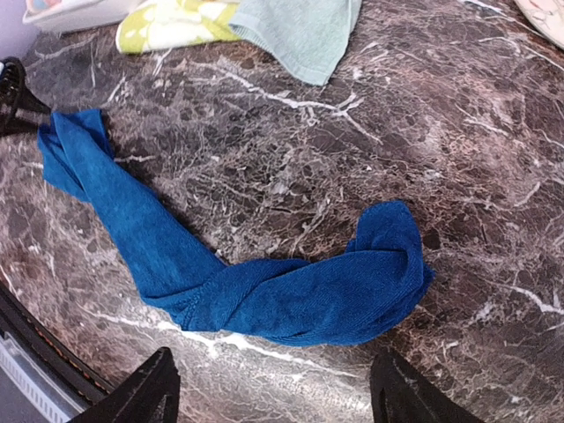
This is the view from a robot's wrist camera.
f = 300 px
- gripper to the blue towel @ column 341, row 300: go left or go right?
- right
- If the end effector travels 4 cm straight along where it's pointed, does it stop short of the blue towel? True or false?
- true
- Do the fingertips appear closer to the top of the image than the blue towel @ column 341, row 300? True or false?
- false
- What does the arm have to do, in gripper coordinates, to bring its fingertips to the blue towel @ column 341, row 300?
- right by 4.2 cm, down by 4.1 cm, forward by 7.9 cm
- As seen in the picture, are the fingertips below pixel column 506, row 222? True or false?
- true
